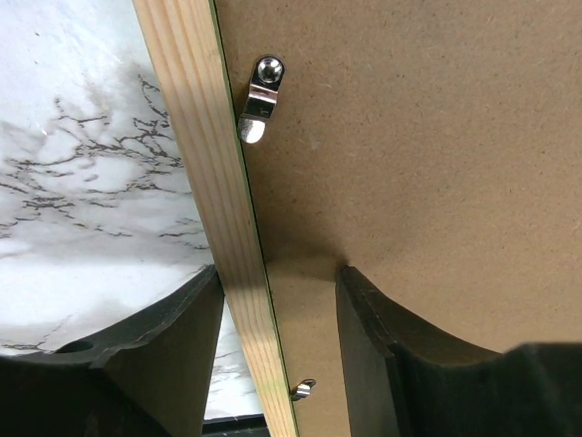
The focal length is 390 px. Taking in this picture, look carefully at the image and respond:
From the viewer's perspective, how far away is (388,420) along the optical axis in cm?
6.8

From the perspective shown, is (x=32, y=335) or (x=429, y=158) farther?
(x=32, y=335)

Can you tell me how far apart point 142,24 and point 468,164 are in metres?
0.104

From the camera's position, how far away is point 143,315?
0.094 m

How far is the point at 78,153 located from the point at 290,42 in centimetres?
7.2

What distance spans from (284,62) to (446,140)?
0.057 metres

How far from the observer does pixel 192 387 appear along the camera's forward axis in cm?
10.0

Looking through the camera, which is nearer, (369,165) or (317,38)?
(317,38)

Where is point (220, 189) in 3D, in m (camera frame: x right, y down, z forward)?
(-0.020, -0.008, 0.114)

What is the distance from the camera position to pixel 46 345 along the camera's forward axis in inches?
7.16

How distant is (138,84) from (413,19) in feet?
0.248

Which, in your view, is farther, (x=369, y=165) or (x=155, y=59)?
(x=369, y=165)

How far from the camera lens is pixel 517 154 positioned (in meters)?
0.128

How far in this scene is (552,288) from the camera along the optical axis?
6.83 inches

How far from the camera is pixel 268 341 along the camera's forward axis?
0.162m

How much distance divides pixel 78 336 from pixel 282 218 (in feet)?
0.384

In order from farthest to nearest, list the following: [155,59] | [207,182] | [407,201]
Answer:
[407,201], [207,182], [155,59]

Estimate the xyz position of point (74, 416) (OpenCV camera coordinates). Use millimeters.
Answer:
(-30, 27, 53)

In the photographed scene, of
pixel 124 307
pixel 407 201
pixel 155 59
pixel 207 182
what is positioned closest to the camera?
pixel 155 59

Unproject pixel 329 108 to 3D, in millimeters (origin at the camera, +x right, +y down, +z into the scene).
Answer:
(11, -32, 114)

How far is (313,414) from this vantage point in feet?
0.759

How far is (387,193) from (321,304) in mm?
61

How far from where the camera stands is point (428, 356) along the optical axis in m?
0.065
